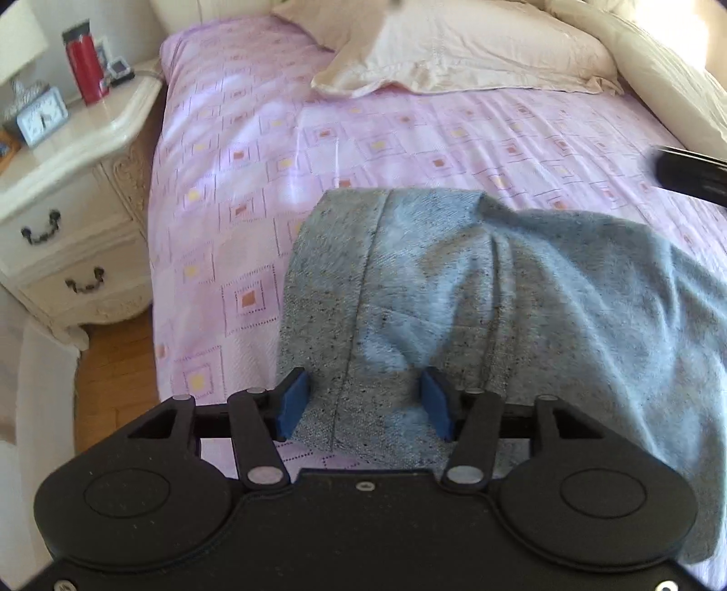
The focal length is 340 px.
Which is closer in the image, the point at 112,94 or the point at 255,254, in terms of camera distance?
the point at 255,254

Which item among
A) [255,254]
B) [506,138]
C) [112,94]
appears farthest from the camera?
[112,94]

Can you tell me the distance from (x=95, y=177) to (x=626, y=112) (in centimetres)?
90.2

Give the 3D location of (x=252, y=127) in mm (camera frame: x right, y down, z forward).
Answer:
(-113, -167, 293)

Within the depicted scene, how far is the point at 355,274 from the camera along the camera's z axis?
14.9 centimetres

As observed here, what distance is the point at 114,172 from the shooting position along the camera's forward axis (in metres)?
0.385

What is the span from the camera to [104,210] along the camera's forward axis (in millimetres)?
431

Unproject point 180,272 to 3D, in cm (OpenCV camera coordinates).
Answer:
(-13.0, -1.7, 21.0)

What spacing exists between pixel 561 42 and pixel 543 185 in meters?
0.412

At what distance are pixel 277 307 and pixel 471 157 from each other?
20.7cm

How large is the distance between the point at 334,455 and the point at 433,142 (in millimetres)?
266

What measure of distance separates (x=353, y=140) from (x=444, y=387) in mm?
247

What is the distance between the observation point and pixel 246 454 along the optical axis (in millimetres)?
66

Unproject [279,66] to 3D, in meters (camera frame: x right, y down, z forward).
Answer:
(-0.126, -0.330, 0.395)

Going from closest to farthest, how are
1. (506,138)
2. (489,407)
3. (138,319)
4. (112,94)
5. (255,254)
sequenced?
1. (489,407)
2. (255,254)
3. (506,138)
4. (112,94)
5. (138,319)

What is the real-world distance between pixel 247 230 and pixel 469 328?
16.0 centimetres

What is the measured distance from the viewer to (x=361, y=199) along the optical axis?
0.173 metres

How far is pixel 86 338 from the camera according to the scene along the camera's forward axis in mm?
710

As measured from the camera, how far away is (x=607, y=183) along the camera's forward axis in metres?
0.266

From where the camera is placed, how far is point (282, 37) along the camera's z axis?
47.9cm

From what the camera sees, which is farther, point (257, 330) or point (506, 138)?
point (506, 138)

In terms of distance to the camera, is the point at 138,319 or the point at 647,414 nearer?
the point at 647,414

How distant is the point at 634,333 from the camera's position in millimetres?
155
